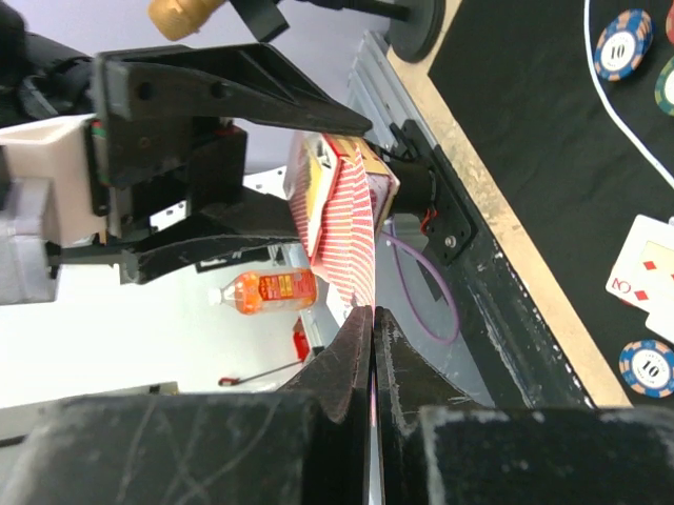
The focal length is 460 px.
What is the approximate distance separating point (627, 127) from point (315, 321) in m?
0.718

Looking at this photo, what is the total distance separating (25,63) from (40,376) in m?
2.542

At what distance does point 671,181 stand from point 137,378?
2579mm

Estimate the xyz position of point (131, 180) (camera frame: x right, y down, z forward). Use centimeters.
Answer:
(-9.8, -3.4, 22.8)

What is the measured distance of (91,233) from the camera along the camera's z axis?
0.239 meters

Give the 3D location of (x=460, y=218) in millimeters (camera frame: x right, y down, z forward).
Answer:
(141, -39, 509)

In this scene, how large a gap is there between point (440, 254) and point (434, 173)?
0.099m

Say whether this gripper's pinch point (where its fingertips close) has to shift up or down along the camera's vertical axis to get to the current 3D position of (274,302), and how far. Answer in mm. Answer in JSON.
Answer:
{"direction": "down", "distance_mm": 68}

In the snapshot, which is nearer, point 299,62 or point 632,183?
point 632,183

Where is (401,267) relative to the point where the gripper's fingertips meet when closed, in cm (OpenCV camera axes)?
(8.0, -0.7, 48.8)

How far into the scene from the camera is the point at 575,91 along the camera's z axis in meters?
0.374

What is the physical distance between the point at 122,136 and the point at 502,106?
0.368m

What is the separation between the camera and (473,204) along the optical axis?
501 millimetres

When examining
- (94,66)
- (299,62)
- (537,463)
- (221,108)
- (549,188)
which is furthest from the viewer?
(299,62)

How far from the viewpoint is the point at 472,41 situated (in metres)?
0.490

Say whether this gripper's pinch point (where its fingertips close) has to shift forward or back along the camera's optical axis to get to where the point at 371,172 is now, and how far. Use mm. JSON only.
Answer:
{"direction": "forward", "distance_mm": 60}

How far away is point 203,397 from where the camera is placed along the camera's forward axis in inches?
1.40

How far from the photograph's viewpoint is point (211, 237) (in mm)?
261

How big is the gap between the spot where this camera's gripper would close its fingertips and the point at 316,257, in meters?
0.107

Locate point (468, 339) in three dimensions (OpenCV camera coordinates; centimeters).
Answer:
(15.0, 9.9, 51.1)

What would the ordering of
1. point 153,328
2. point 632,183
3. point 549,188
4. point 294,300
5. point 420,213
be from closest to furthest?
point 632,183 → point 549,188 → point 420,213 → point 294,300 → point 153,328

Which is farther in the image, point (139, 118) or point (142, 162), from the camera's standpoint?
point (142, 162)

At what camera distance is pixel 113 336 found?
99.26 inches

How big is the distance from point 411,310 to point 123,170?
0.457 m

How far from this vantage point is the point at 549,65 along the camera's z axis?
1.304 feet

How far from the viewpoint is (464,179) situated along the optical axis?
51.4 cm

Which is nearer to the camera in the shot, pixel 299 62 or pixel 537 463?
pixel 537 463
